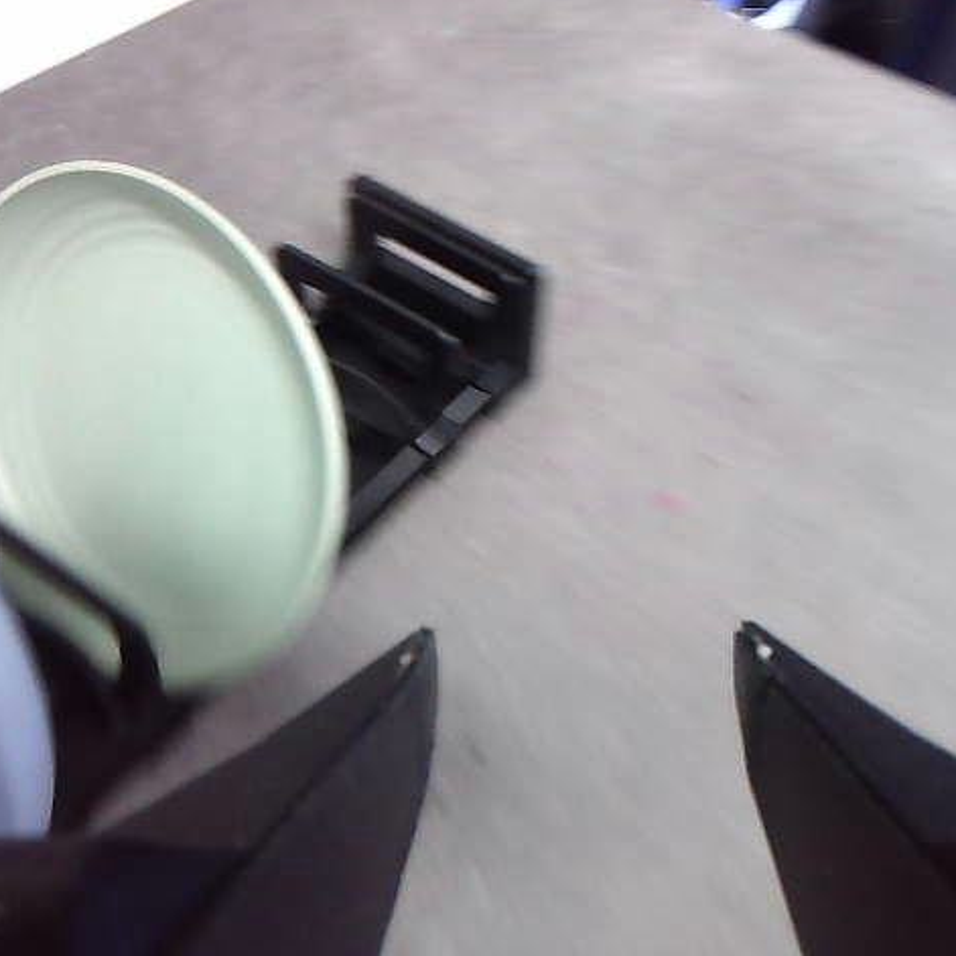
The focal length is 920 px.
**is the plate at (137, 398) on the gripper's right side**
no

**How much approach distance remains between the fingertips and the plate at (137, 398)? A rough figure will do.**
roughly 22 centimeters

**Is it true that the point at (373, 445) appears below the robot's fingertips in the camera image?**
no

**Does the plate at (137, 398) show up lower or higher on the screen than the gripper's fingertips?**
higher

